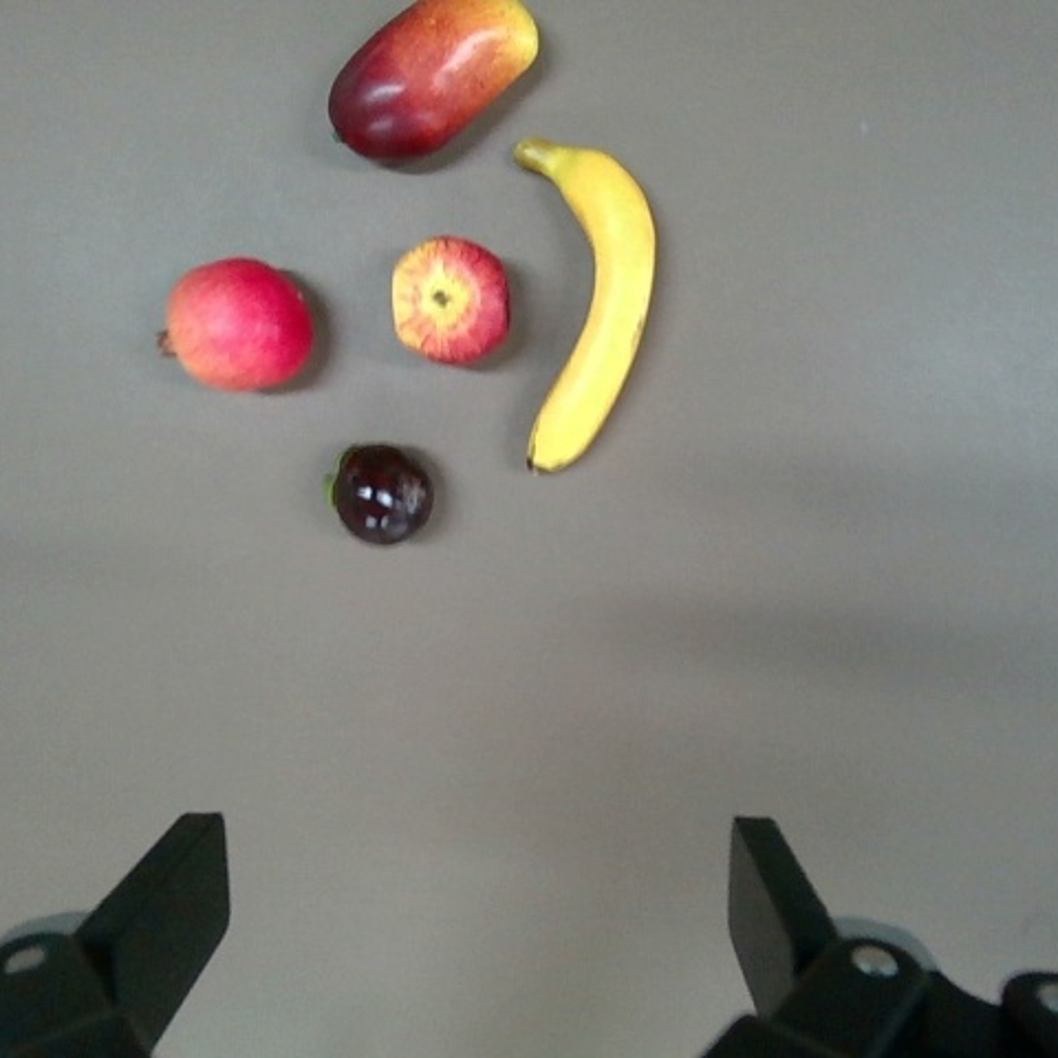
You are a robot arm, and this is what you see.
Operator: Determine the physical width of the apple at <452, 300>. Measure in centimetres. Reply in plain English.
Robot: The true width of the apple at <452, 300> is 6.4 cm.
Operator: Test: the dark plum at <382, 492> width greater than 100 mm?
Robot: no
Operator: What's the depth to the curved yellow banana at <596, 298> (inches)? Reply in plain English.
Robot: The depth of the curved yellow banana at <596, 298> is 19.0 in.
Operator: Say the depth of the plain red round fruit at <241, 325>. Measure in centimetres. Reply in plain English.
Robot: Along the camera's viewing axis, the plain red round fruit at <241, 325> is 46.2 cm out.
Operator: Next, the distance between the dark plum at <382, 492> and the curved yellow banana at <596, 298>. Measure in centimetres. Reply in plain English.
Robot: The Euclidean distance from the dark plum at <382, 492> to the curved yellow banana at <596, 298> measures 16.4 cm.
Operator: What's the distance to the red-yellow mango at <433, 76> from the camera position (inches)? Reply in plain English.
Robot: The estimated depth of the red-yellow mango at <433, 76> from the camera is 17.6 in.
